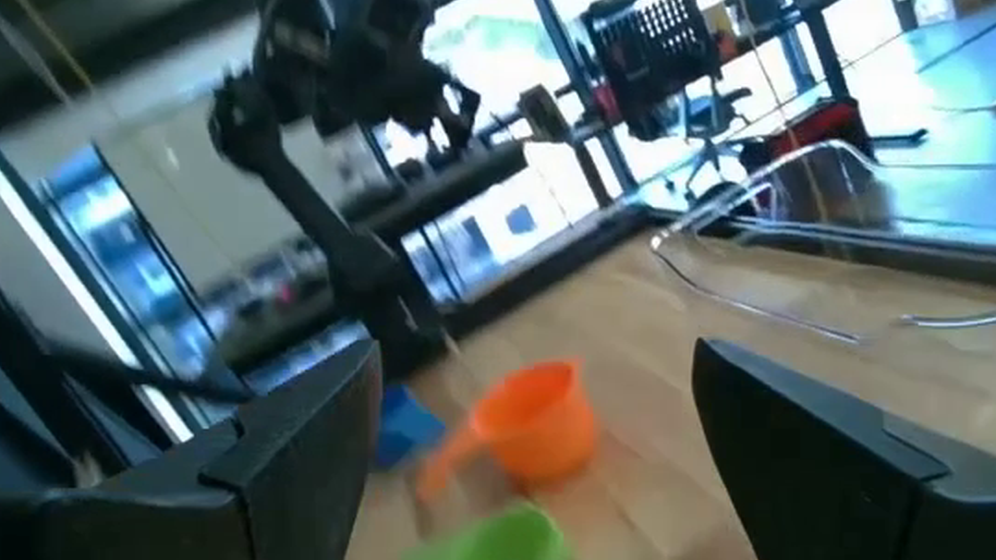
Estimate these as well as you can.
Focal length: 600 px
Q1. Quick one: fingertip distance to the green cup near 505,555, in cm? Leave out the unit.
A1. 30

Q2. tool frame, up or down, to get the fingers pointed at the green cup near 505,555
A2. down

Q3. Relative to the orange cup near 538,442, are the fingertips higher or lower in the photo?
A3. higher

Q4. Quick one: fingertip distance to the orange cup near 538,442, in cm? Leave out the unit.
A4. 32

